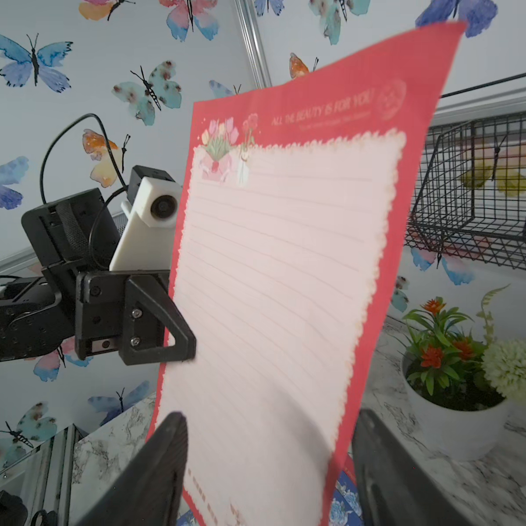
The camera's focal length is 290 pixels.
Q1. if the hand moves 10 centimetres straight ahead, does it still fall short of the stationery paper seen at [305, 158]
A1. no

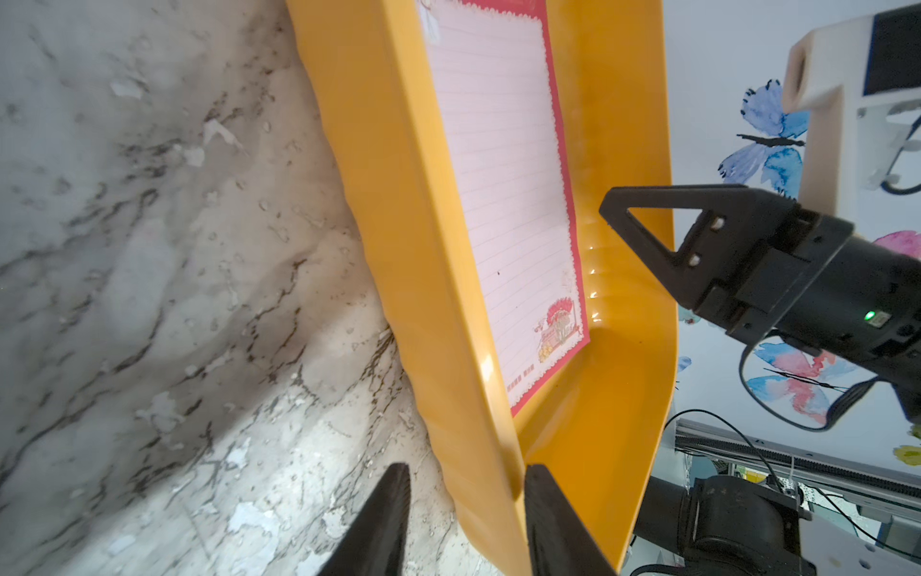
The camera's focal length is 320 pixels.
Q2. if the hand moves 7 centimetres straight ahead, does it still fall short of the shallow yellow-orange plastic tray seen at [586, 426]
A2. yes

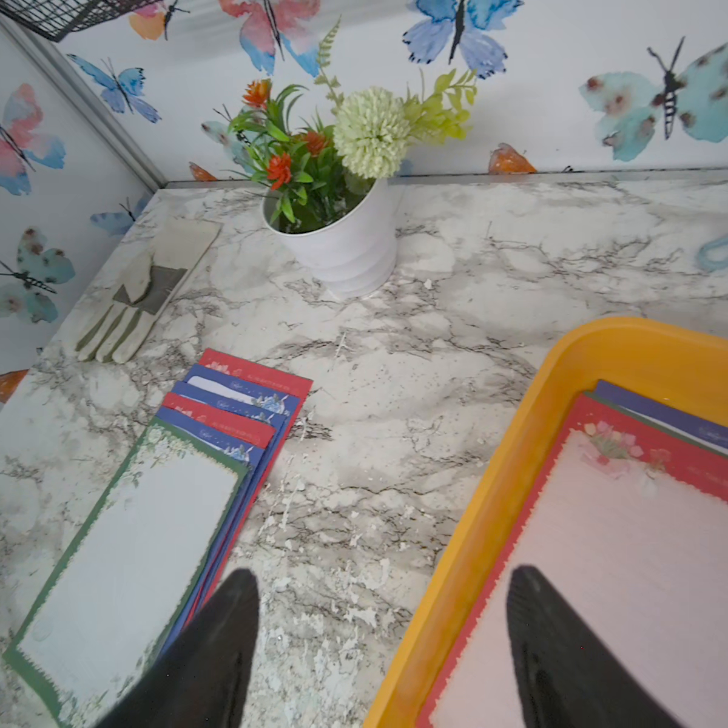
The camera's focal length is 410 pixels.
Q3. if the hand moves 20 centimetres straight ahead, does it still fall short of the potted flower
A3. yes

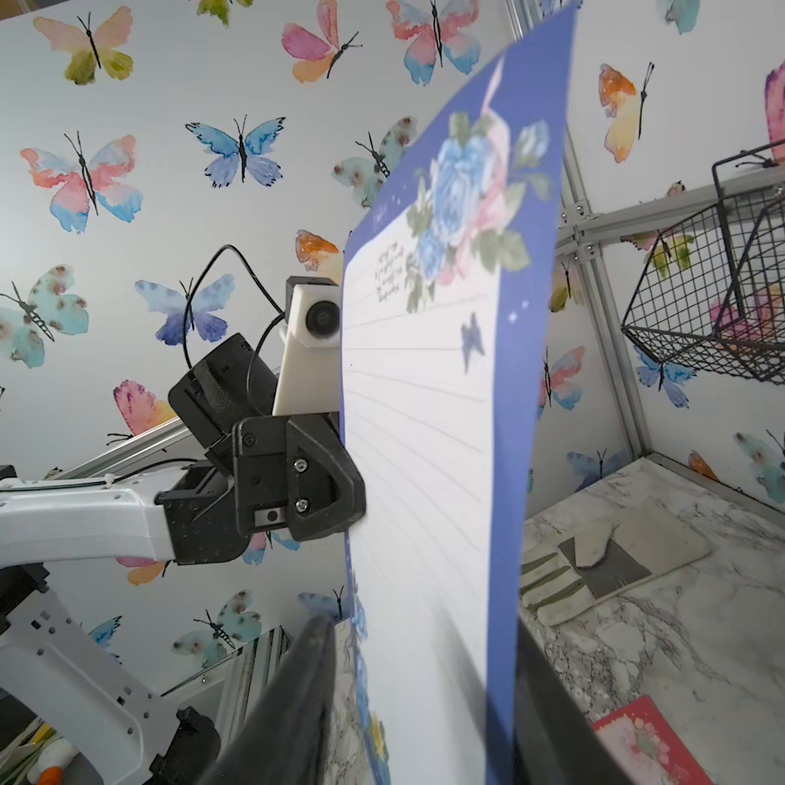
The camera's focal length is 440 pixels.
Q4. if the hand moves 2 centimetres straight ahead, does it still fall short of the stationery paper seen at [451, 243]
A4. yes

